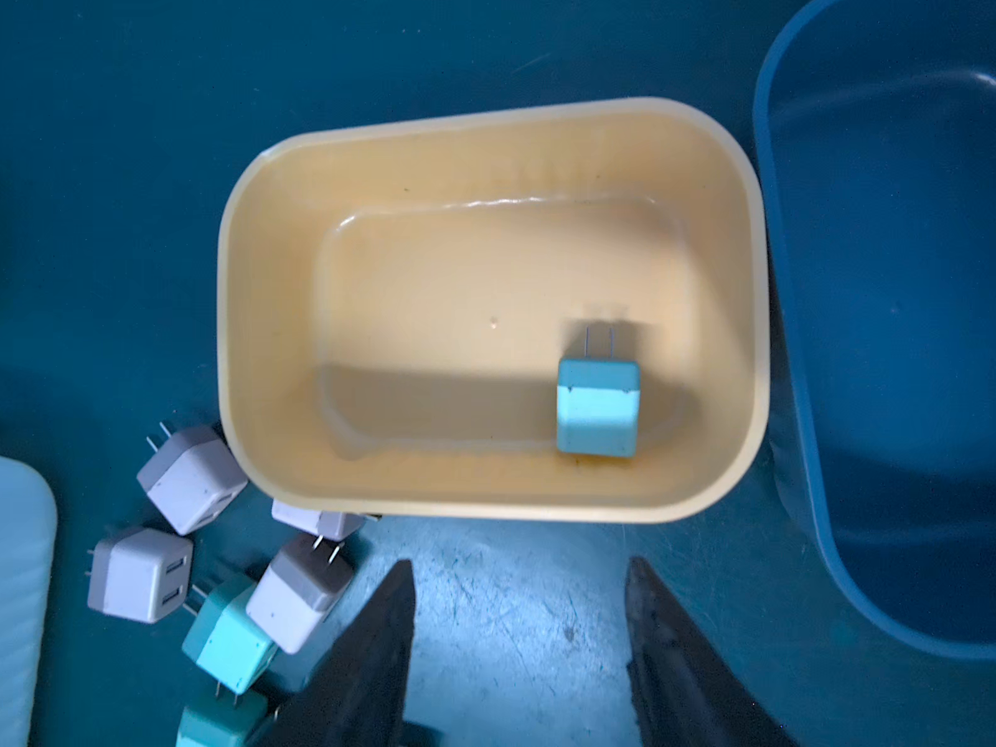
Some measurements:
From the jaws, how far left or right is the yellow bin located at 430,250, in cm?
left: 5.4 cm
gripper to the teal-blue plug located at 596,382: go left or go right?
right
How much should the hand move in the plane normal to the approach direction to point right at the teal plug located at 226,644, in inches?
left: 6.7 in, then down: 6.3 in
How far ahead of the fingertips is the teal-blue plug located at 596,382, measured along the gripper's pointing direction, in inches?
approximately 4.8 in
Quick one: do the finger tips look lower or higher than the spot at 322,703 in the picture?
higher
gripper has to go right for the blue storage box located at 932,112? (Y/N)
Y
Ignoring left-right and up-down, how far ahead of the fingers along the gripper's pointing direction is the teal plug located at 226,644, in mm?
approximately 84 mm
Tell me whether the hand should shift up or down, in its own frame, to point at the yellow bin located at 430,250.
up
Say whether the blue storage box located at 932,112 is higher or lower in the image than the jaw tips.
higher
